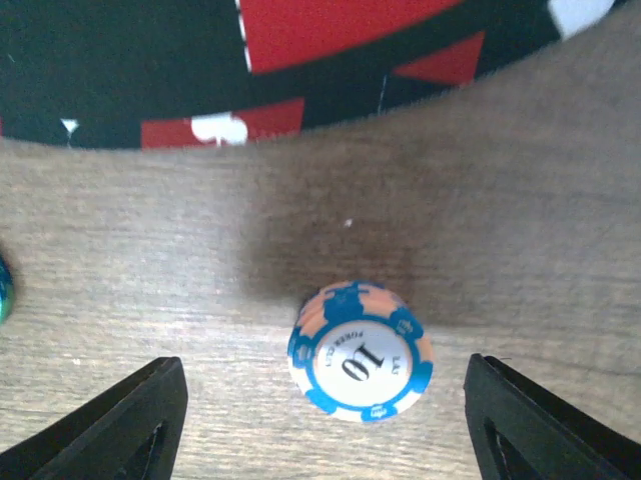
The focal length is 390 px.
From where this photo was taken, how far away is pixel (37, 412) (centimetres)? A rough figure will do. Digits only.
14
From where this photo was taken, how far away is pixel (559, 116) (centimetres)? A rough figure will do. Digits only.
10
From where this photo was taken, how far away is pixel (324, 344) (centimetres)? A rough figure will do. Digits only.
11
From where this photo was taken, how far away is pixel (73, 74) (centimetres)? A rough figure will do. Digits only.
11
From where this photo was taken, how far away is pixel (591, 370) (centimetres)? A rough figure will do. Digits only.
13
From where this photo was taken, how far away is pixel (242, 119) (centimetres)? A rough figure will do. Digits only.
11
